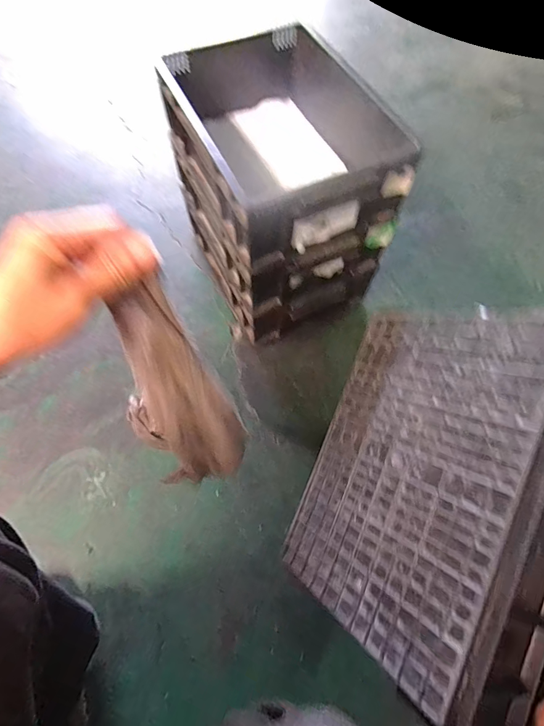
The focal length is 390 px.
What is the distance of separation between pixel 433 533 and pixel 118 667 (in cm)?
47.0

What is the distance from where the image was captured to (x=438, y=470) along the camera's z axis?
340 millimetres

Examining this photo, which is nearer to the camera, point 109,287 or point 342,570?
point 109,287

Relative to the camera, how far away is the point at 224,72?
0.614 m

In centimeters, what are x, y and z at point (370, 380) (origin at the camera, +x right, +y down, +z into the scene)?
(11.4, 2.0, 45.2)

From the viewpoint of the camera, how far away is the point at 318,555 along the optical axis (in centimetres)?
41.2

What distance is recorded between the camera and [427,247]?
2.756 ft

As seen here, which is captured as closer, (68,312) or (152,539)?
(68,312)

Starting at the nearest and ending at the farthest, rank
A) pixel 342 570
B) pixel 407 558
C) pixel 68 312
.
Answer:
1. pixel 68 312
2. pixel 407 558
3. pixel 342 570

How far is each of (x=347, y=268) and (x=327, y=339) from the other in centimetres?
13.4

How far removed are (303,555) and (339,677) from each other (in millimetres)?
214

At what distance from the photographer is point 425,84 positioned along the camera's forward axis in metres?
1.088

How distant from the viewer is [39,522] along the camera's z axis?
58.9cm

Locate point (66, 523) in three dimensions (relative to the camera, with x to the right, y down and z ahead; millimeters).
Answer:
(-312, 243, 591)

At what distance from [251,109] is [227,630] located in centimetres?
82.2

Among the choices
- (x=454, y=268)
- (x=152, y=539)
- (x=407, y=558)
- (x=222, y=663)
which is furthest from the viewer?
(x=454, y=268)

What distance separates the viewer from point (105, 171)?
95.6 cm

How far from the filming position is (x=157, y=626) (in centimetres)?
53.9

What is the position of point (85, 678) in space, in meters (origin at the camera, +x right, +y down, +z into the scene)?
(-0.241, 0.407, 0.503)

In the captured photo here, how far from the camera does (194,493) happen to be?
2.001ft

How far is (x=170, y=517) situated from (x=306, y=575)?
0.264 metres

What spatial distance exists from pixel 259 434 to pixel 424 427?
0.331m

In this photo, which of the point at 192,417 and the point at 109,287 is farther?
the point at 192,417
